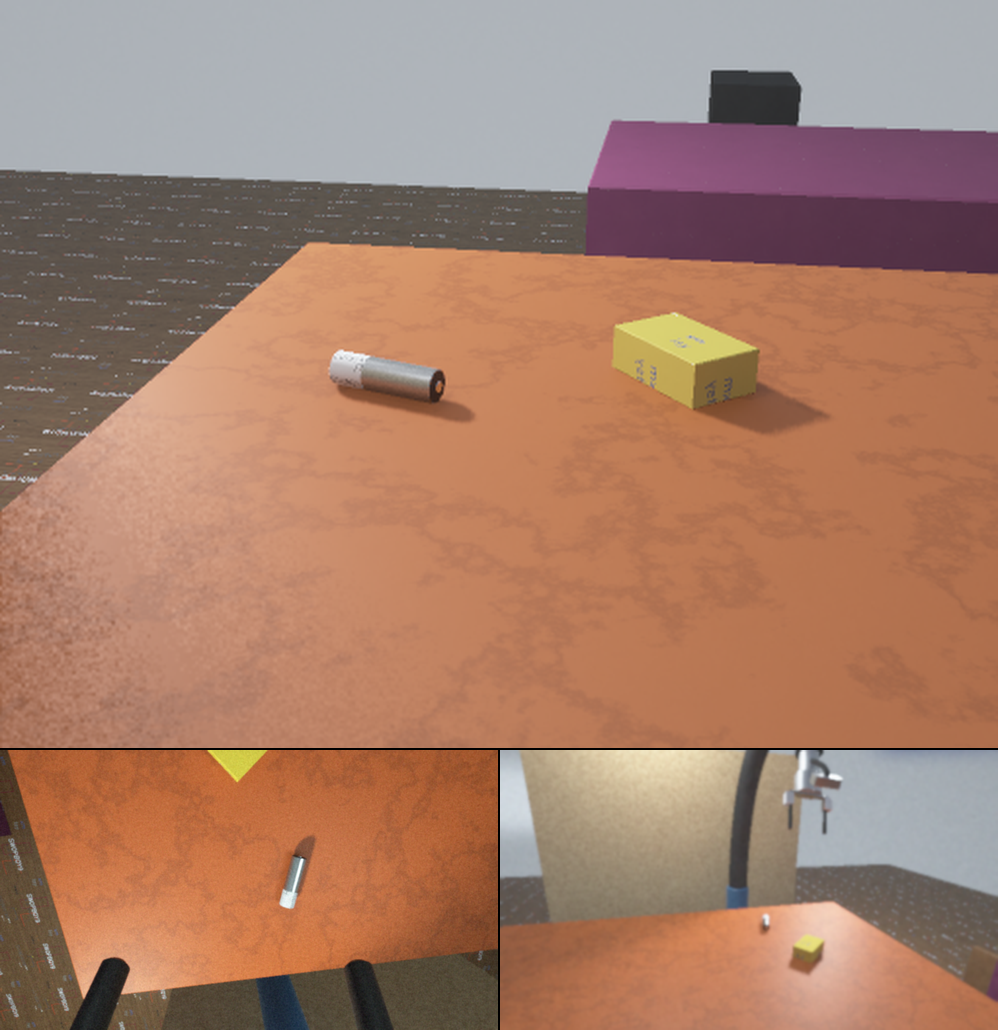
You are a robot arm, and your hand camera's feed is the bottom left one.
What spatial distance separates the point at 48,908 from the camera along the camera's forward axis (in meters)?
1.305

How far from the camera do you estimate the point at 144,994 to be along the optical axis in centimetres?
147.6

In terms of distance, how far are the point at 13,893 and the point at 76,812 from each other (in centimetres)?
122.9

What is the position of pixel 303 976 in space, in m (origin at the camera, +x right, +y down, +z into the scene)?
(0.197, 0.308, 1.046)

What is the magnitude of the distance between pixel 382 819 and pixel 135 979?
1.378 feet

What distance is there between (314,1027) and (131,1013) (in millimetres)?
1076

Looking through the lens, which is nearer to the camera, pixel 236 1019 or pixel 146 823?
pixel 146 823

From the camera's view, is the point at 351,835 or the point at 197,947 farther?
the point at 197,947

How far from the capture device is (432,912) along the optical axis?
442 mm

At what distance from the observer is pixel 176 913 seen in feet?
1.341

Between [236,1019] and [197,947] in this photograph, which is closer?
[197,947]

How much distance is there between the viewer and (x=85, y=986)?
43.1 cm

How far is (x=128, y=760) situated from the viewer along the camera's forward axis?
1.139 feet

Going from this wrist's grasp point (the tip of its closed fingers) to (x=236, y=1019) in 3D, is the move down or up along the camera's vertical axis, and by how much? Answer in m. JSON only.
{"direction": "down", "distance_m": 0.355}

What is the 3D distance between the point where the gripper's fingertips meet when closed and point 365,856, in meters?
0.341

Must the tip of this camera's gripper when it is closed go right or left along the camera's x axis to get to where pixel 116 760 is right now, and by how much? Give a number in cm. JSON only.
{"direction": "left", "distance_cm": 15.2}

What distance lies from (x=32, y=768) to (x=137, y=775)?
0.119 metres

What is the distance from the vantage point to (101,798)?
357 mm

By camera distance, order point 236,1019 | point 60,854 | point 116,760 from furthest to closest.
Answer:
point 236,1019
point 60,854
point 116,760

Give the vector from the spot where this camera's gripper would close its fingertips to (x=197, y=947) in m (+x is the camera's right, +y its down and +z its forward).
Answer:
(-0.070, 0.053, 0.306)

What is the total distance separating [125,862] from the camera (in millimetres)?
382

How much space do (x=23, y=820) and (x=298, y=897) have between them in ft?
4.240

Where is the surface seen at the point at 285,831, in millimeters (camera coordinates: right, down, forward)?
(48, -78, 388)

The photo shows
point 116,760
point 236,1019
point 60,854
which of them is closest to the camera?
point 116,760

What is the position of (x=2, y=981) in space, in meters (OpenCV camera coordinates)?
(-1.177, 0.436, 1.390)

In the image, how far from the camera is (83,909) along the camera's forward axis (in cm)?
39.6

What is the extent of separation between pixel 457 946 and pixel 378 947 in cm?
13.2
